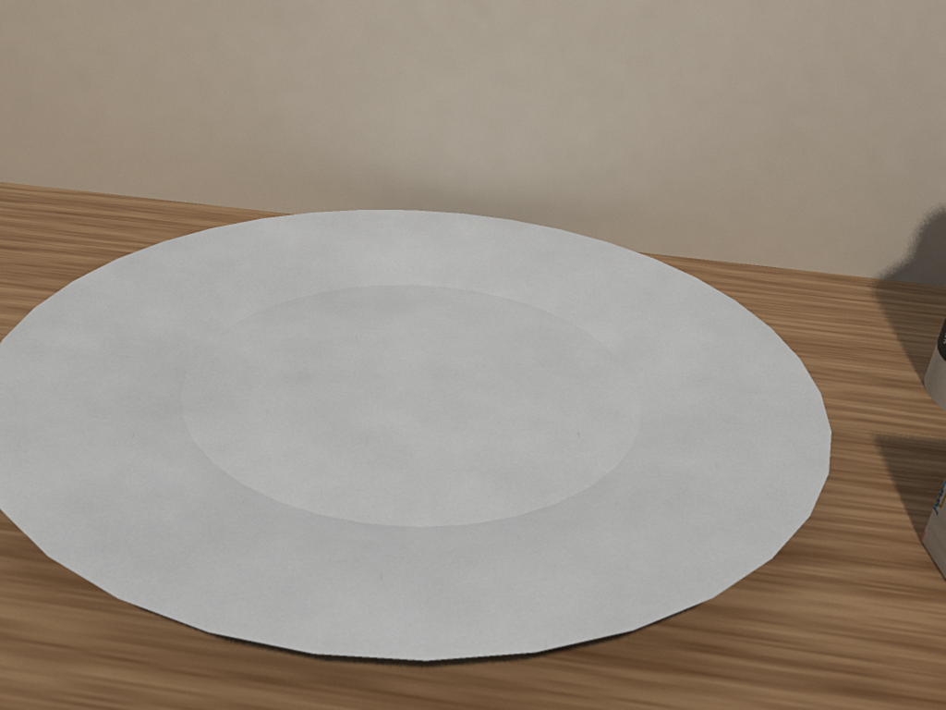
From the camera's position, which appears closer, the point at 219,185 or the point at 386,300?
the point at 386,300

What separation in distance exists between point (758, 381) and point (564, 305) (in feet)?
0.278

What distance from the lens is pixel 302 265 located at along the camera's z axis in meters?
0.357

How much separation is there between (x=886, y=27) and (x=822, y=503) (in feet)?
0.685

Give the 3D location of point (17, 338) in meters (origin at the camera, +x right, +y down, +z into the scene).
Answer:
(-0.141, -0.005, 0.280)

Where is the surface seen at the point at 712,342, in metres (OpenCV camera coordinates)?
(0.084, -0.004, 0.316)

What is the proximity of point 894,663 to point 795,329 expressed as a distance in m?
0.172

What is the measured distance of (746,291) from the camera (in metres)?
0.385

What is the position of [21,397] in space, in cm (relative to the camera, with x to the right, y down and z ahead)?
(-12.7, 1.2, 25.4)

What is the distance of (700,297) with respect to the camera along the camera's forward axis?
0.343 meters

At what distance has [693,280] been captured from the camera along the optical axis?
1.159 ft

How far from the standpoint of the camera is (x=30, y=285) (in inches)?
13.66

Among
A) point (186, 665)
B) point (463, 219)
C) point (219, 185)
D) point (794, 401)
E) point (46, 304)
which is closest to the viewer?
point (186, 665)

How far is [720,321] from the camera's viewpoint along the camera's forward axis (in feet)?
1.073

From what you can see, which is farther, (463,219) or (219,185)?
(219,185)

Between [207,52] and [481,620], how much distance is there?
30.5 cm

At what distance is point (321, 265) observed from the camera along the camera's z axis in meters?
0.360

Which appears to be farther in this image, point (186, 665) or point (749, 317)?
point (749, 317)

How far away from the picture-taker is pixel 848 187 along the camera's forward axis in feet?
1.280

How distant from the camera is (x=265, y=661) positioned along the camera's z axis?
196mm

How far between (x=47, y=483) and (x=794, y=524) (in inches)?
7.27

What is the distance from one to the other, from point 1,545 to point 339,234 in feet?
0.636

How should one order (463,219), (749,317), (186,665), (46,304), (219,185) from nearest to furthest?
(186,665) < (46,304) < (749,317) < (463,219) < (219,185)
